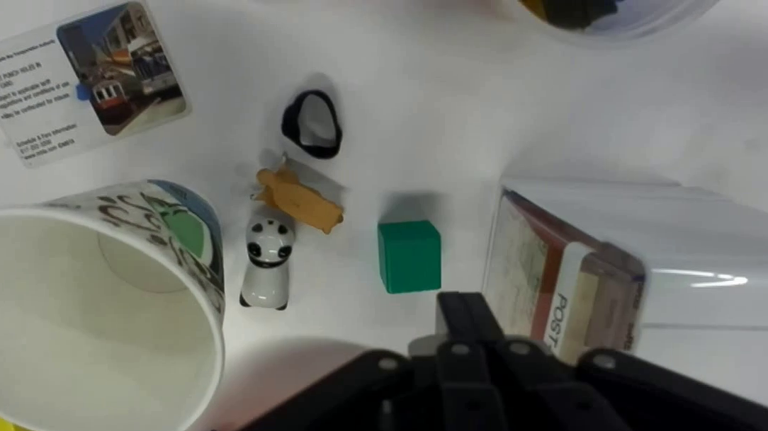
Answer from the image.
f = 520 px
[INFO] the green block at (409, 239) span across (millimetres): 32
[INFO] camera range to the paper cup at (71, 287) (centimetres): 23.3
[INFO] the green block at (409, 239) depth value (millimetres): 267
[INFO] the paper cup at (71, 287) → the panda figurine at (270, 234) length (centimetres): 9.2
